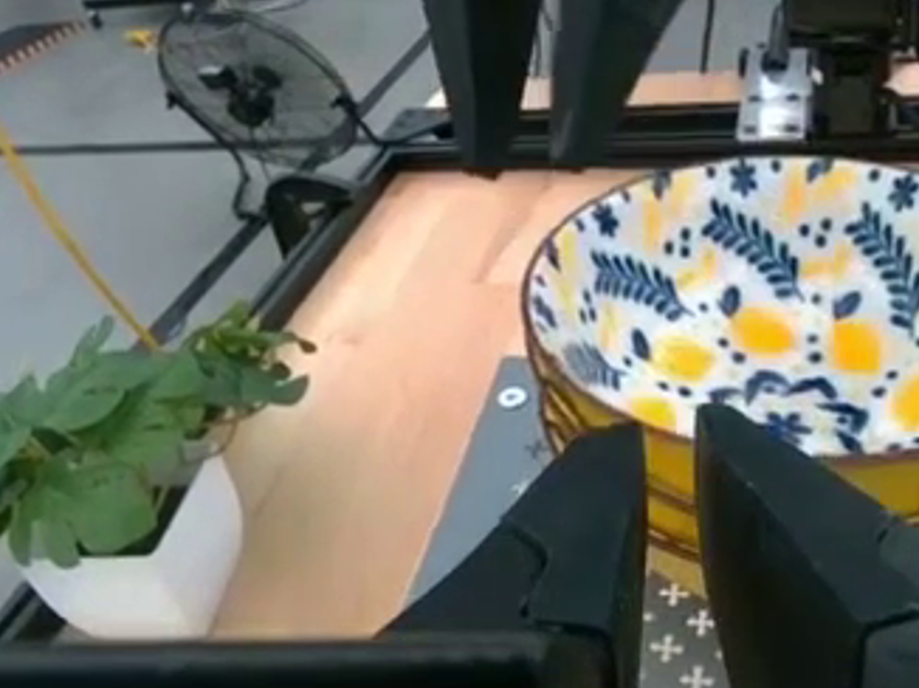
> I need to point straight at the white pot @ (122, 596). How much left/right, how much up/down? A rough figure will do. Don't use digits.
left twenty centimetres; down twenty centimetres
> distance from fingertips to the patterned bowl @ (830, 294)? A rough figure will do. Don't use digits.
fifteen centimetres
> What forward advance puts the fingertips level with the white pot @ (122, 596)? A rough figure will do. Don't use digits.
twenty-one centimetres
